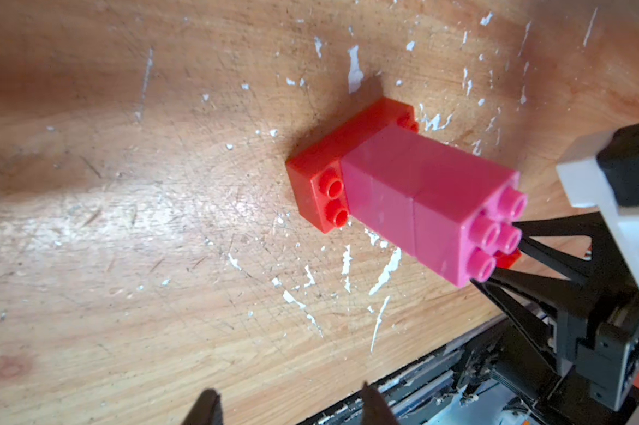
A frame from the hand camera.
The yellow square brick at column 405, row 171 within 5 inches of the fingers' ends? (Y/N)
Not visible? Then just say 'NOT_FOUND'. NOT_FOUND
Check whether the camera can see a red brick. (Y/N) Y
